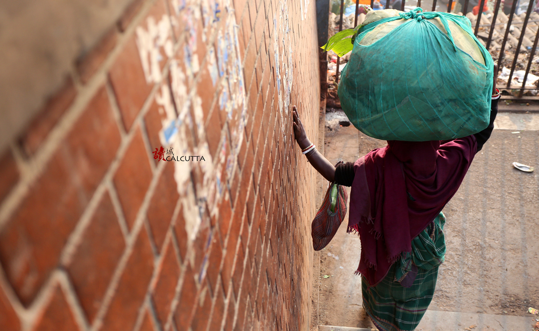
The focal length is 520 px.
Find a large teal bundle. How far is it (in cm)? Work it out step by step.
Pixel: (417, 77)
Opposite edges: (342, 70), (491, 84)
Apparent size = sqrt((491 - 342)^2 + (84 - 70)^2) = 150 px
True size ≈ 59.6 cm
Distance = focal length * true size / apparent size = 520 * 59.6 / 150 = 206.6 cm
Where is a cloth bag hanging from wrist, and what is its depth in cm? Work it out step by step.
Pixel: (329, 216)
Opposite edges: (317, 250), (341, 161)
Apparent size = sqrt((341 - 317)^2 + (250 - 161)^2) = 92 px
True size ≈ 46.0 cm
Distance = focal length * true size / apparent size = 520 * 46.0 / 92 = 260.0 cm
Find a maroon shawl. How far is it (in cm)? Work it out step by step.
Pixel: (402, 197)
Opposite edges: (356, 272), (471, 135)
Apparent size = sqrt((471 - 356)^2 + (272 - 135)^2) = 179 px
True size ≈ 85.8 cm
Distance = focal length * true size / apparent size = 520 * 85.8 / 179 = 249.3 cm
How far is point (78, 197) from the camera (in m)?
0.947
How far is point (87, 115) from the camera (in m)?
0.955
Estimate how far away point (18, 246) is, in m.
0.888
